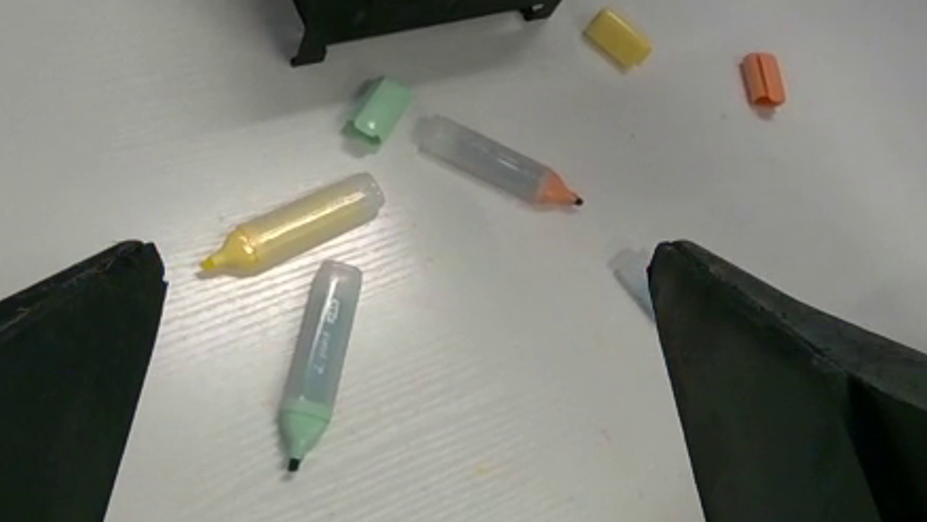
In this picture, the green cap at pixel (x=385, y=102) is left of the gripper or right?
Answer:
Left
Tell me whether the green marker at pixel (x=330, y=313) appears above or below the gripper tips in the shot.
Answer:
Below
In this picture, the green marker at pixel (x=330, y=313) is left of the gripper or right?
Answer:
Left
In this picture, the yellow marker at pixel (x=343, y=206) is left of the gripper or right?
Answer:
Left
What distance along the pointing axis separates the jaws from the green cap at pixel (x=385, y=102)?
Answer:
0.241 metres
